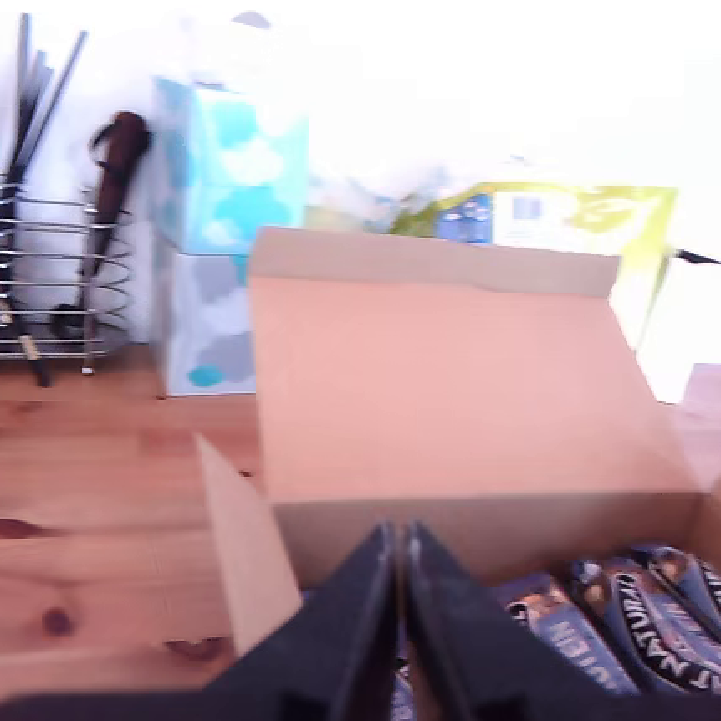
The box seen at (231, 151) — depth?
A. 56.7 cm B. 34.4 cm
A.
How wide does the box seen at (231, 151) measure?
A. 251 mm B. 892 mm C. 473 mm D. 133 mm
D.
